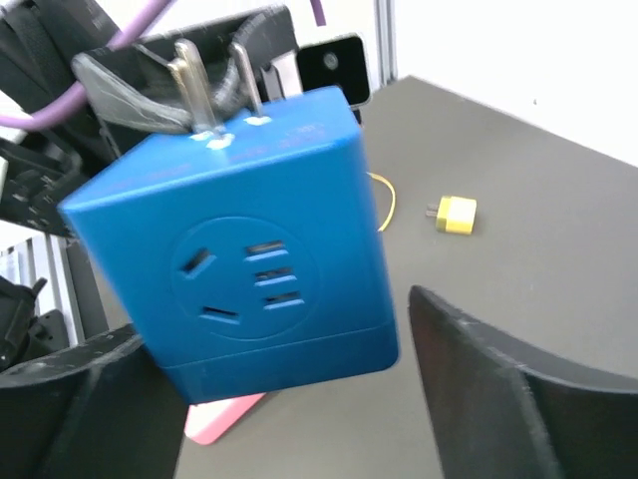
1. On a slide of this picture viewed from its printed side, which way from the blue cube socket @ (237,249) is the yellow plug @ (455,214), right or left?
Right.
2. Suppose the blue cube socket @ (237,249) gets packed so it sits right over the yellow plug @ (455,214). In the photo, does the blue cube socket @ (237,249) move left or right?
Right.
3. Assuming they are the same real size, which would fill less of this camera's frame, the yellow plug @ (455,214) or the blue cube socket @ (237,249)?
The yellow plug.
